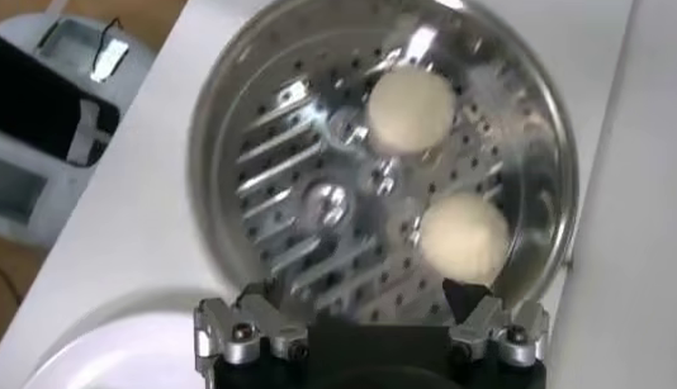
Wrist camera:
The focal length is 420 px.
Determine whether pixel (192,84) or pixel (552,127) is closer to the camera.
pixel (552,127)
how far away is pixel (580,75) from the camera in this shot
~0.585 meters
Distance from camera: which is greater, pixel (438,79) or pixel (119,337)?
pixel (119,337)
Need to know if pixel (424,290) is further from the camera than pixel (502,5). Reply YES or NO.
NO
